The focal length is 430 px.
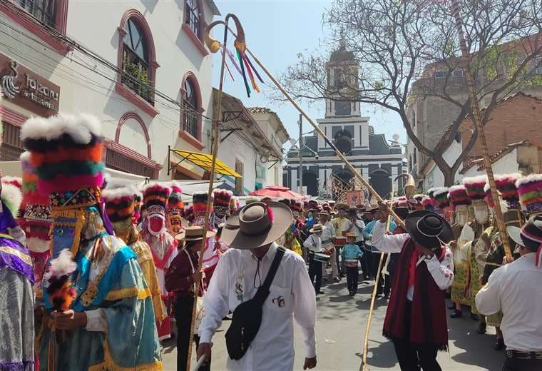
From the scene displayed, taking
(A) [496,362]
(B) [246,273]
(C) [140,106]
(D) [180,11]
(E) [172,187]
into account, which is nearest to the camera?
(B) [246,273]

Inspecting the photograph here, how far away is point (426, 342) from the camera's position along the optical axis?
13.2 ft

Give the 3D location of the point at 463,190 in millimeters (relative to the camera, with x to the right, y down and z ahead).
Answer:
(3585, 99, 8016)

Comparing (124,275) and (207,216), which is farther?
(207,216)

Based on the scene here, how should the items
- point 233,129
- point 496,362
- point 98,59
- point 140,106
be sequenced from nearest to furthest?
point 496,362 → point 98,59 → point 140,106 → point 233,129

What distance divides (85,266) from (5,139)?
6.63 meters

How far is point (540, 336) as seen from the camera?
321 cm

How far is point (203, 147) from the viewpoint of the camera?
18.0 m

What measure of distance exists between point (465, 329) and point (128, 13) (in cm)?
1142

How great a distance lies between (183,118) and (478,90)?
11.6 metres

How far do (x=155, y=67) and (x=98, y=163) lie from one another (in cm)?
1188

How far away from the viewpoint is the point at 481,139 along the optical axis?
12.2ft

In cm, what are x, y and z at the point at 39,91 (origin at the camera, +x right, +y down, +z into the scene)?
(-467, -189, 870)

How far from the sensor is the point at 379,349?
20.9 feet

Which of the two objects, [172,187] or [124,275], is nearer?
[124,275]

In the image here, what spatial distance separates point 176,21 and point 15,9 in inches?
317

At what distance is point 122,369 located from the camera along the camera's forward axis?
8.47 feet

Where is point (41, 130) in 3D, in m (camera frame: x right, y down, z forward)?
(-1.33, -0.32, 2.51)

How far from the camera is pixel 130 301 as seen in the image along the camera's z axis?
2648 mm

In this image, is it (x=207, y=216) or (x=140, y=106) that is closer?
(x=207, y=216)

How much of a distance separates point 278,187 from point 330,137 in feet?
152

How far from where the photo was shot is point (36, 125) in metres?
2.52

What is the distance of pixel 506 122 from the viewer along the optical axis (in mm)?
21250
